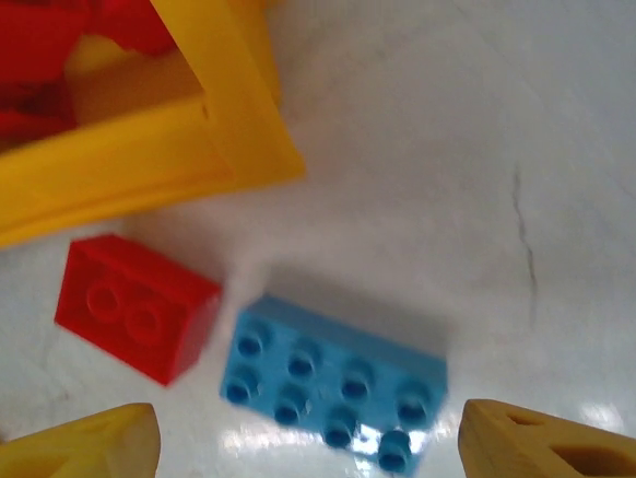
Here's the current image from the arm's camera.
(1) For a loop over y counting down from height-1 in top-left-origin pixel coordinates, which is reached first, the blue lego located at <332, 383> or the red lego located at <137, 306>?
Solution: The blue lego
(2) If the red lego located at <137, 306> were pushed to the left in the image, would it end up nearer the photo's centre?
Solution: No
(3) To guide a person at the camera from the red lego located at <137, 306> to the blue lego located at <332, 383>, do I say go right or left?
Solution: Right
(4) Plotting raw top-origin pixel (x, y) centers on a standard y-up chart, which point sits nearer the chart's bottom, the blue lego located at <332, 383> or the red lego located at <137, 306>?
Solution: The red lego
